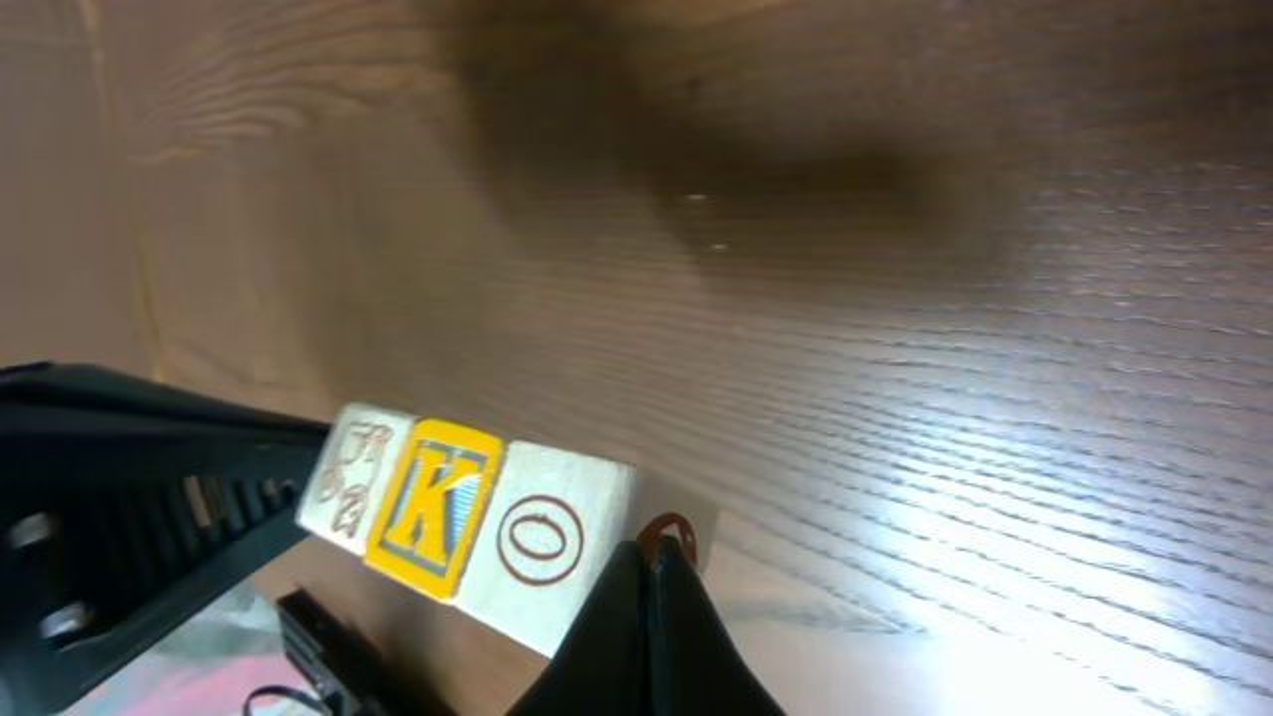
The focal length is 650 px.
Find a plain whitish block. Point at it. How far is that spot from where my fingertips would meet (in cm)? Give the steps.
Where the fingertips would meet: at (629, 592), depth ≈ 9.5 cm
Plain whitish block: at (361, 456), depth ≈ 14.8 cm
Ahead = object depth - fingertip depth = 14.8 - 9.5 = 5.3 cm
Right of the fingertips ≈ -6.2 cm
Down from the fingertips ≈ -1.2 cm
Straight-line distance = √(ahead² + right² + down²) = √(5.3² + (-6.2)² + (-1.2)²) = 8.2 cm
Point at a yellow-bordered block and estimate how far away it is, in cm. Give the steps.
Position in the image: (426, 526)
Edges: (405, 583), (461, 426)
Apparent span = √((461 - 405)² + (583 - 426)²) = 167 px
Real span ≈ 3.2 cm
Distance from the camera = focal length · real span / apparent span = 650 · 3.2 / 167 = 12.5 cm
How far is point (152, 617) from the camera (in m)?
0.142
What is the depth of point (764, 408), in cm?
21.1
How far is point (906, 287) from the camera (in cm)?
17.1
